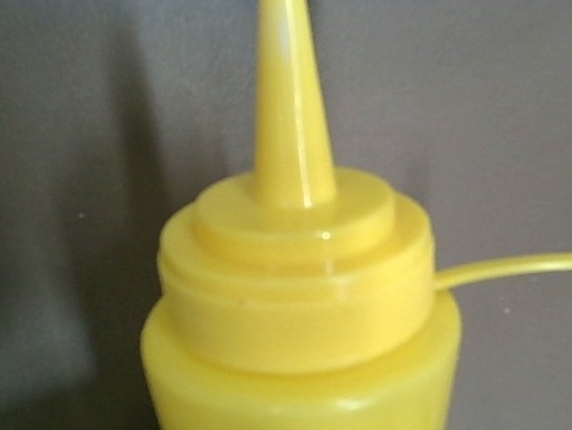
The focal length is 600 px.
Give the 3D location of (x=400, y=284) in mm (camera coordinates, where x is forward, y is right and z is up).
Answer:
(71, 14, -8)

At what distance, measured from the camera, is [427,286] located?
76 millimetres

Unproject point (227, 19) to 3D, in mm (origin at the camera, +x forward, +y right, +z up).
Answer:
(151, -14, 47)

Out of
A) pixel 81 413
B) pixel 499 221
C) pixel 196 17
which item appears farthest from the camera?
pixel 499 221

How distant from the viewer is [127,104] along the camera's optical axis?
15.1 cm

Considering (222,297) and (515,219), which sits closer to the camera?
(222,297)

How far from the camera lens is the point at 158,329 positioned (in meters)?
0.081

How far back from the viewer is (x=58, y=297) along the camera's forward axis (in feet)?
0.524

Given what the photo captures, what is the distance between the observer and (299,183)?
0.077m

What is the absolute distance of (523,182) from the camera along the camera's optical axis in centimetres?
19.9

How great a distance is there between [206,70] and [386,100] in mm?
51

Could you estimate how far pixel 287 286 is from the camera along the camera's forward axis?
6.8 centimetres

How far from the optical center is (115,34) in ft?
0.476

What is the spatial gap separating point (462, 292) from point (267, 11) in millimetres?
156

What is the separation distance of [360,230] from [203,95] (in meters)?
0.094

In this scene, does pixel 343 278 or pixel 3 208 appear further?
pixel 3 208

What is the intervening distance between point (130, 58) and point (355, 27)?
58 millimetres

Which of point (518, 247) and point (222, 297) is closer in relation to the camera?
point (222, 297)

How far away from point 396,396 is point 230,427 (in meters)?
0.020

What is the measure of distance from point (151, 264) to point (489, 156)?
110 millimetres

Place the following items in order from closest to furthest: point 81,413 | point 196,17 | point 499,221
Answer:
point 196,17 < point 81,413 < point 499,221

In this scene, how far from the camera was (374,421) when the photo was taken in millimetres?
69

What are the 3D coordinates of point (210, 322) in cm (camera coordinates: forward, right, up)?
(7.2, -0.9, -1.3)
